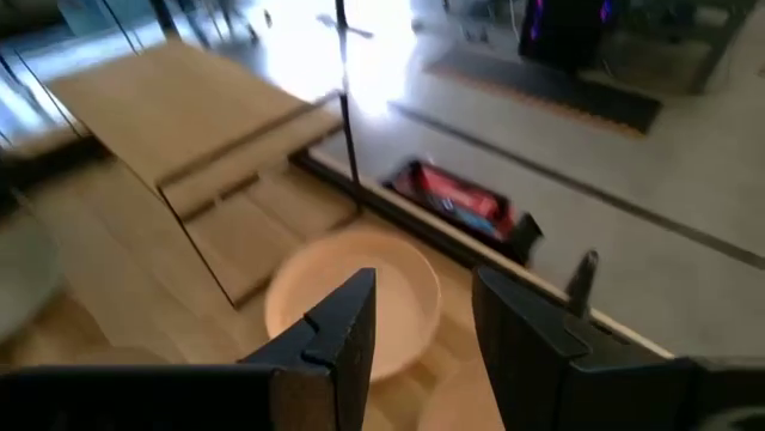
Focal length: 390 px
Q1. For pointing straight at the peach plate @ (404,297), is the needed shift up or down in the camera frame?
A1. down

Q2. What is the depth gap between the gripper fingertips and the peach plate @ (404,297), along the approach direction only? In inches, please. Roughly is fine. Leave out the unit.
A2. 11

